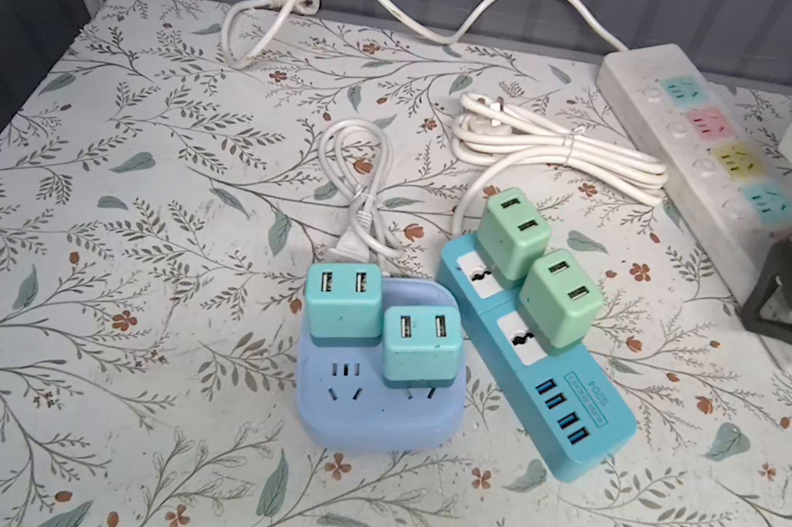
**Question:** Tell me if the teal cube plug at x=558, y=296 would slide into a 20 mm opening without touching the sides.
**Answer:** nope

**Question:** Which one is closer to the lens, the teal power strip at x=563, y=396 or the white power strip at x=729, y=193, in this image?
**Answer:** The teal power strip.

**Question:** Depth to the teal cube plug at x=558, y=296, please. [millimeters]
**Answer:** Its depth is about 293 mm.

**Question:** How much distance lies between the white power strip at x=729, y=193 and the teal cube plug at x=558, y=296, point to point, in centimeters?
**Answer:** That's roughly 21.8 cm.

